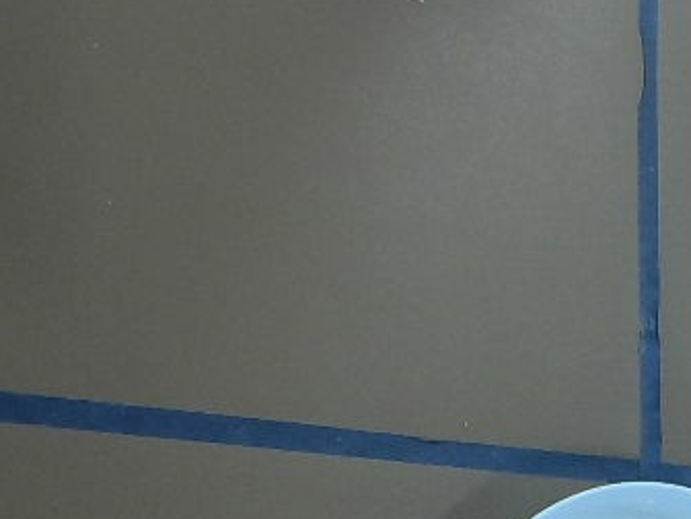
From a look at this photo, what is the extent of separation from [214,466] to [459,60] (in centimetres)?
19.1

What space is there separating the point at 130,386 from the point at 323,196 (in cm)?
10.0

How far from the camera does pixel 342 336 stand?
14.14 inches

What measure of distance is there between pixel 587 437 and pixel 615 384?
2.6 cm

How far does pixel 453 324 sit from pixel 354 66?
110 millimetres

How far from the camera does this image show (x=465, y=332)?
1.227 ft

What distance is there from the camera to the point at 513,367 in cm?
37.7

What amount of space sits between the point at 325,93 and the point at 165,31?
65 mm

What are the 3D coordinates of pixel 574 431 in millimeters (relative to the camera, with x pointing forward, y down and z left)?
(379, 68, -91)

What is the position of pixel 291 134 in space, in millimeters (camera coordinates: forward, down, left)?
(369, -48, 21)

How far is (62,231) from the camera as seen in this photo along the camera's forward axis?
0.337 m

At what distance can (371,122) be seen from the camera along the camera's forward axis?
1.248 ft

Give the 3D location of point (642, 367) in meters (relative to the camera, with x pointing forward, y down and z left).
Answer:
(0.394, 0.045, -0.124)

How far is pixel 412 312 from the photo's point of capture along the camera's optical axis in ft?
1.211

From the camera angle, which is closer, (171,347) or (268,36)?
(171,347)

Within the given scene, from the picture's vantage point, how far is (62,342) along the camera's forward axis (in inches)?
12.98

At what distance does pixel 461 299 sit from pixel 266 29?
13.1 cm

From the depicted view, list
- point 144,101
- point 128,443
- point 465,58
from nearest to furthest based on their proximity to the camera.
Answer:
point 128,443
point 144,101
point 465,58

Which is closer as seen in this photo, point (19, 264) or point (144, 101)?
point (19, 264)

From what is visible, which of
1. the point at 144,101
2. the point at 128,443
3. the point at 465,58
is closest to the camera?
the point at 128,443

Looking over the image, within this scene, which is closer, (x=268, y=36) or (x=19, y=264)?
(x=19, y=264)

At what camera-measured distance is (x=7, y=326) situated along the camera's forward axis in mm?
326

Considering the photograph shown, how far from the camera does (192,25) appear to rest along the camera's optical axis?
14.43 inches
